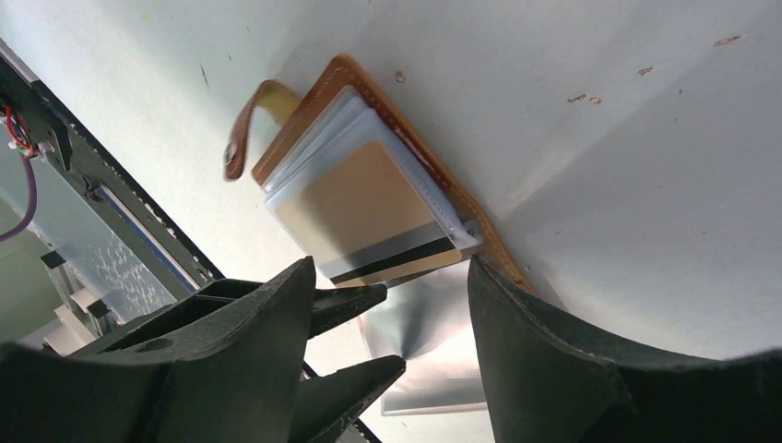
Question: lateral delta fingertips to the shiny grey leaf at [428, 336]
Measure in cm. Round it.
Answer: Right: 2 cm

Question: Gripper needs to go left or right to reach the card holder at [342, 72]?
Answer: Left

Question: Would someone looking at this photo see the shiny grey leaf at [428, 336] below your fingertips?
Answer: Yes

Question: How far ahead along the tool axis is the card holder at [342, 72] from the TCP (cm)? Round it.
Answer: About 5 cm

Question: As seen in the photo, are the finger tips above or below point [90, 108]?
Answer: Below

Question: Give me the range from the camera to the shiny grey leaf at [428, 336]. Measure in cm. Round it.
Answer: About 20 cm

